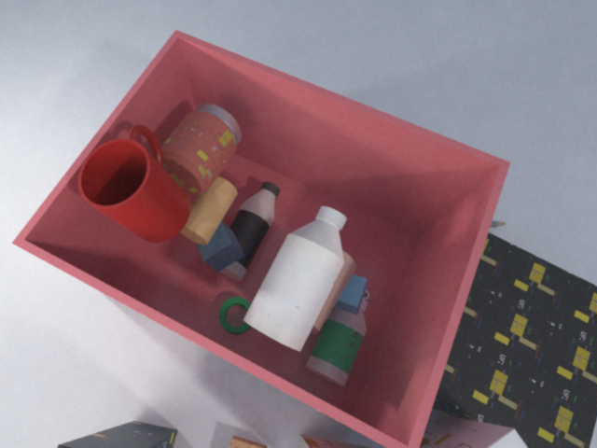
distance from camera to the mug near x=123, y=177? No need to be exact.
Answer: Its depth is about 411 millimetres.
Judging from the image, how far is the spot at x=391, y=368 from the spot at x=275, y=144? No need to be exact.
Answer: About 330 millimetres, straight-line.
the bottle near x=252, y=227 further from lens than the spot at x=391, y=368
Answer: Yes
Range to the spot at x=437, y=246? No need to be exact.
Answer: It's roughly 515 millimetres from the lens.
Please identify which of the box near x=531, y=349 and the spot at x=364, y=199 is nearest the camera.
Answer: The box near x=531, y=349 is closer.
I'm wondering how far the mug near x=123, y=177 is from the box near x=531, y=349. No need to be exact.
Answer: Around 505 millimetres, point to point.
